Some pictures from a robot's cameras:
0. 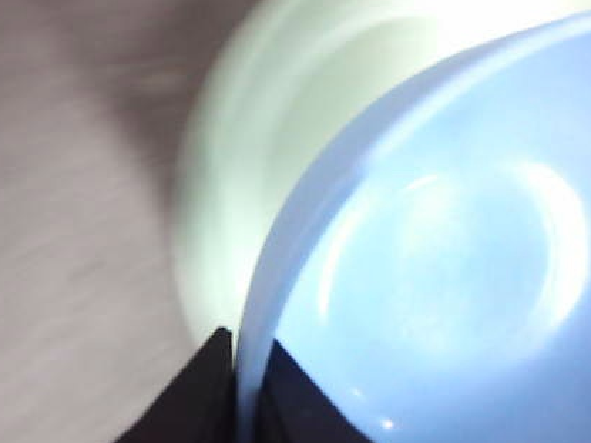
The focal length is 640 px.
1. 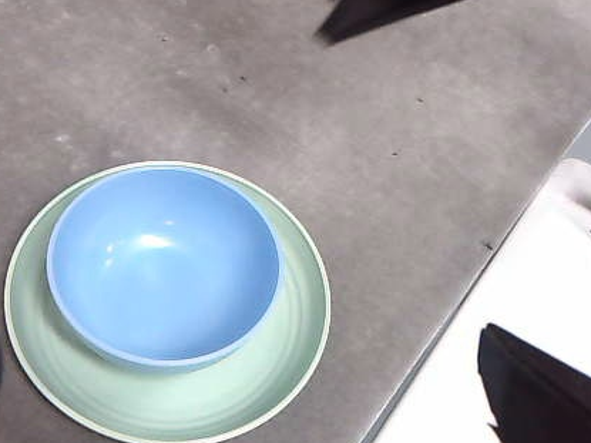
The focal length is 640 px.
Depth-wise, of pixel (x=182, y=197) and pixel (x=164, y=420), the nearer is pixel (x=164, y=420).
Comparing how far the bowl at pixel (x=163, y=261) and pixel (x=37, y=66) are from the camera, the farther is pixel (x=37, y=66).
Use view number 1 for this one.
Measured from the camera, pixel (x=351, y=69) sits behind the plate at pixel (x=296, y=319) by 18.6 cm.
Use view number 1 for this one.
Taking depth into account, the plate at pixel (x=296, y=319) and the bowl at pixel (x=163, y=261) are 9.8 cm apart.
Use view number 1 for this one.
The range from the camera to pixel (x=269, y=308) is 39.3 cm.
